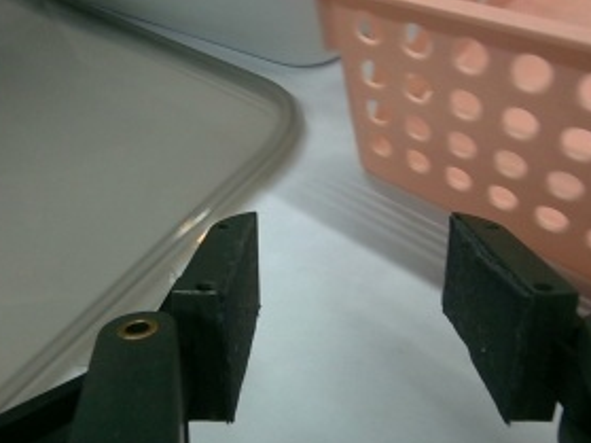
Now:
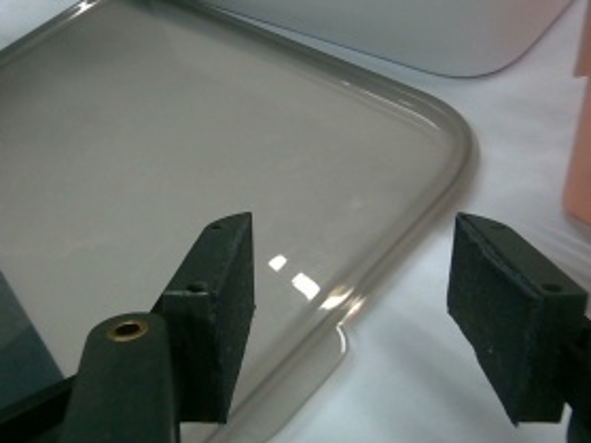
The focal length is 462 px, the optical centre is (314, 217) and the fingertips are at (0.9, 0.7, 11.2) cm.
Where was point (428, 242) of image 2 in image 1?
[256, 198]
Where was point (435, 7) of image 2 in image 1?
[264, 5]
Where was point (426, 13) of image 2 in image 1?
[260, 10]
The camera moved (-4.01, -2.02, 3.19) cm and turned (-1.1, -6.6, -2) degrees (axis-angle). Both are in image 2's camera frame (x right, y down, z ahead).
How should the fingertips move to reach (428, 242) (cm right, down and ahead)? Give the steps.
Same point in image 1: (256, 198)
Lens distortion: small
Without the rotation = (256, 198) rotated by (1.1, 6.6, 2) degrees = (310, 188)
Parallax in x = 310 - 428 = -118 px
Pixels from centre = 310 - 314 = -4 px
Depth = (focal length * move right - pixels from centre * move ahead) / parallax = (462 * (-4.01) - (-4) * 3.19) / (-118) = (-1852.62 - (-12.76)) / (-118) = -1839.86 / (-118) = 15.6 cm
Right of the camera = (x - centre x) * depth / focal length = (428 - 314) * 15.6 / 462 = 3.8 cm
Down from the camera = (y - centre y) * depth / focal length = (242 - 217) * 15.6 / 462 = 0.8 cm
From the fingertips = (right, down, depth) - fingertips = (3.8, 0.8, 15.6) - (0.9, 0.7, 11.2) = (2.9, 0.1, 4.4) cm
Is that point where the fingertips would close? no
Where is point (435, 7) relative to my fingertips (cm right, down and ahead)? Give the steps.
Same point in image 1: (264, 5)
Lens distortion: small
Without the rotation = (264, 5) rotated by (1.1, 6.6, 2) degrees = (325, -5)
Parallax in x = 325 - 435 = -110 px
Pixels from centre = 325 - 314 = 11 px
Depth = (focal length * move right - pixels from centre * move ahead) / parallax = (462 * (-4.01) - 11 * 3.19) / (-110) = (-1852.62 - 35.09) / (-110) = -1887.71 / (-110) = 17.2 cm
Right of the camera = (x - centre x) * depth / focal length = (435 - 314) * 17.2 / 462 = 4.5 cm
Down from the camera = (y - centre y) * depth / focal length = (7 - 217) * 17.2 / 462 = -7.8 cm
From the fingertips = (right, down, depth) - fingertips = (4.5, -7.8, 17.2) - (0.9, 0.7, 11.2) = (3.6, -8.5, 6.0) cm
Is that point where the fingertips would close? no
